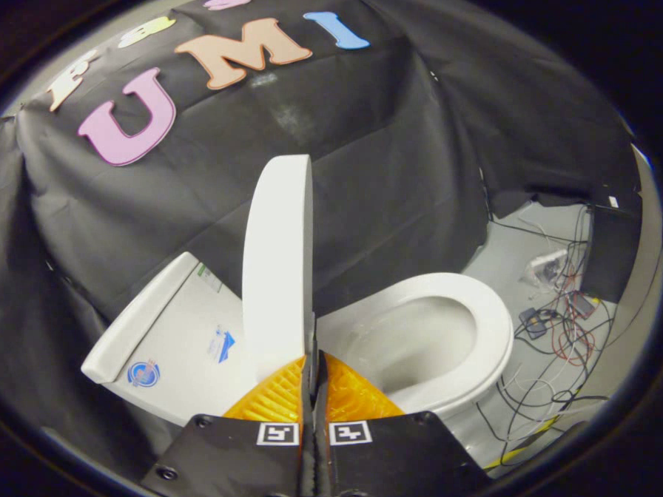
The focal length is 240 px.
- Given the spot at pixel (x=256, y=423) and the point @ (x=416, y=342), return the one farther from the camera. Tell me briefly.
- The point @ (x=416, y=342).
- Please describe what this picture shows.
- A wide-angle view shows a gripper with orange fingers in front of a white toilet, with black fabric bearing colourful letters behind it and a tangle of cables on the floor to the right.
- Give the depth of the black cloth wall @ (x=134, y=208) relative to the camera. [centimetres] No need to be exact. Tell me briefly.
- It's roughly 49 centimeters from the lens.
- Work out how far the point @ (x=279, y=268) is from the camera's viewpoint. [centimetres] No need to be exact. Tell me briefly.
- Roughly 12 centimeters from the viewpoint.
- What is the Euclidean distance between the tank @ (x=171, y=334) and the point @ (x=279, y=268), in centimetres? No need to be exact. Tell me briefly.
- 28 centimeters
